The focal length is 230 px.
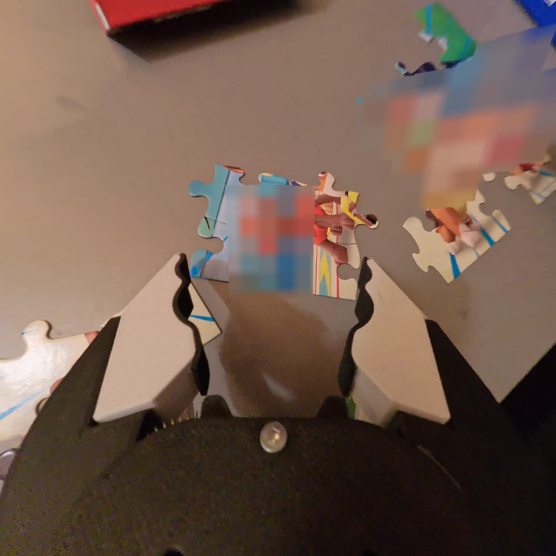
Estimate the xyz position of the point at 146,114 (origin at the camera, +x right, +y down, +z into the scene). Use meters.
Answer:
(-0.100, -0.124, 0.177)

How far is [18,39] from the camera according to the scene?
17.3 centimetres

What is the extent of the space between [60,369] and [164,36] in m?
0.262

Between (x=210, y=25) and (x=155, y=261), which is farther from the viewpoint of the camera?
(x=210, y=25)

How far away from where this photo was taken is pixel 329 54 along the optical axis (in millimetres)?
218

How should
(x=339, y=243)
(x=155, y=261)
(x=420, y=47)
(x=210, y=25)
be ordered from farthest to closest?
(x=420, y=47), (x=210, y=25), (x=339, y=243), (x=155, y=261)

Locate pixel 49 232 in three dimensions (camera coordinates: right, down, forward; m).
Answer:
(-0.147, -0.029, 0.150)

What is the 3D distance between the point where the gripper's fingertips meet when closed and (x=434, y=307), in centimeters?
13.0

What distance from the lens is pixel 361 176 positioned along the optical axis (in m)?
0.196

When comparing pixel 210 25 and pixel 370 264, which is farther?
pixel 210 25

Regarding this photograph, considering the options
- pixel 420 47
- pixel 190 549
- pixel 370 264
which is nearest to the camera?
pixel 190 549

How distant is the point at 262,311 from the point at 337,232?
0.276 feet

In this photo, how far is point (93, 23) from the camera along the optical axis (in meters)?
0.186

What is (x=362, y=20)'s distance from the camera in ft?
0.764

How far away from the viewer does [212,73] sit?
7.63 inches

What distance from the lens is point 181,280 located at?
10.5 cm

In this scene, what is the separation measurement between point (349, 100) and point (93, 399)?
0.879 feet

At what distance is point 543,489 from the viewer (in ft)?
0.477

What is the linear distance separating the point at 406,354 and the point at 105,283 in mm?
170

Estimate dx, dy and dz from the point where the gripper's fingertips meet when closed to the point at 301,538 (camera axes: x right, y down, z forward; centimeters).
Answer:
(0.4, 5.7, -11.5)

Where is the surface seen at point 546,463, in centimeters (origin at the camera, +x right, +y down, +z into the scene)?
(17.5, 12.1, 15.2)

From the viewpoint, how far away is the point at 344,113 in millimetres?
206

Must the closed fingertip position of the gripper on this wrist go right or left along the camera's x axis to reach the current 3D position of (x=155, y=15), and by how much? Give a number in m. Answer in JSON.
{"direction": "left", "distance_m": 0.088}

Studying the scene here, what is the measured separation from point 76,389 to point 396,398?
0.085 meters

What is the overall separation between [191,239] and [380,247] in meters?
0.143

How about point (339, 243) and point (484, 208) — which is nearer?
point (339, 243)

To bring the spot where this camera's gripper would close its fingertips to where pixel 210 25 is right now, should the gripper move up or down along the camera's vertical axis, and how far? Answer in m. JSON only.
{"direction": "up", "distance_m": 0.205}
